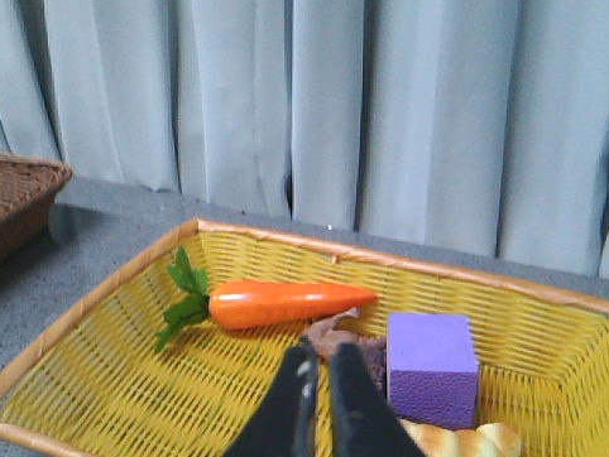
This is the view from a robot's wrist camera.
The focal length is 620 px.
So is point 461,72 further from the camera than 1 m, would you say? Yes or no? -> no
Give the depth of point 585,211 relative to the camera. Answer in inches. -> Its depth is about 24.6 in.
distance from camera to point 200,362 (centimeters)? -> Close to 50.0 cm.
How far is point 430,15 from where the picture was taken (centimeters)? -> It's roughly 59.0 cm from the lens.
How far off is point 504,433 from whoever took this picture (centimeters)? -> Around 39.7 cm.
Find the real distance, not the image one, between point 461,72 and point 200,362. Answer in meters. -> Around 0.365 m.
